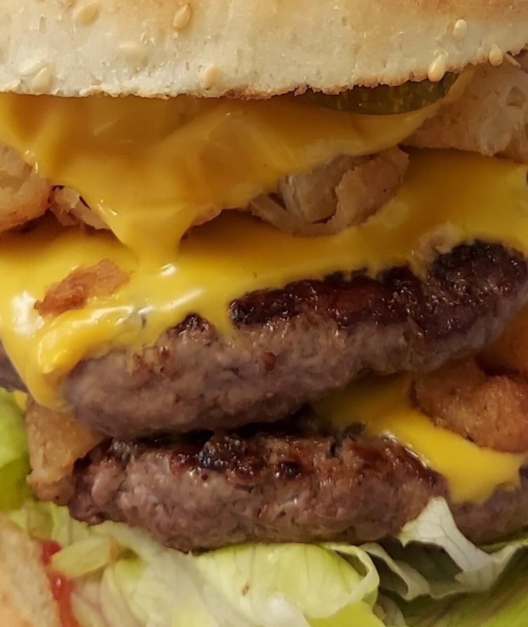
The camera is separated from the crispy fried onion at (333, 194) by 20cm.
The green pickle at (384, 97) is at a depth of 19cm.
